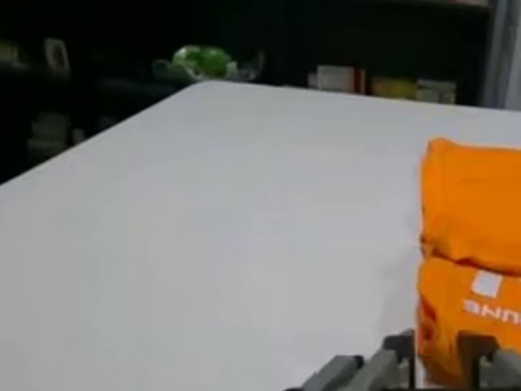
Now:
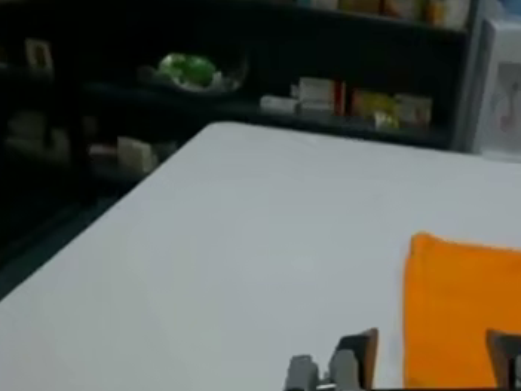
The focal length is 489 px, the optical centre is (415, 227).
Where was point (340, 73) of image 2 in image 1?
[359, 57]
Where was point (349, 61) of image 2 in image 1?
[368, 47]
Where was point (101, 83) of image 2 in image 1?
[117, 79]
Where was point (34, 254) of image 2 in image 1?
hidden
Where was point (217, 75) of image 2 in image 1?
[232, 64]
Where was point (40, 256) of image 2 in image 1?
hidden
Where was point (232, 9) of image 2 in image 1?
out of view
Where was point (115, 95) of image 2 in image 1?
[130, 90]
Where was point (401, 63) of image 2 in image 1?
[423, 46]
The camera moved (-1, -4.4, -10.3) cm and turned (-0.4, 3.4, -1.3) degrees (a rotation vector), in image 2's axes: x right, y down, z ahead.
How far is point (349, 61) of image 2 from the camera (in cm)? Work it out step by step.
Match in image 1: (368, 47)
Lens distortion: small
Without the rotation = (368, 47) rotated by (0.4, -3.4, 1.3) degrees = (343, 40)
Disparity in y = 40 − 61 = -21 px
Pixels from centre = 40 − 227 = -187 px
Depth = (focal length × move down − pixels from centre × move ahead) ÷ disparity = (489 × (-4.4) − (-187) × (-10.3)) ÷ (-21) = (-2151.6 − 1926.1) ÷ (-21) = -4077.7 ÷ (-21) = 194.2 cm
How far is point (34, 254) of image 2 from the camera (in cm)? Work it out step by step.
Match in image 1: hidden, so can't triangulate
Depth ≈ 163.4 cm
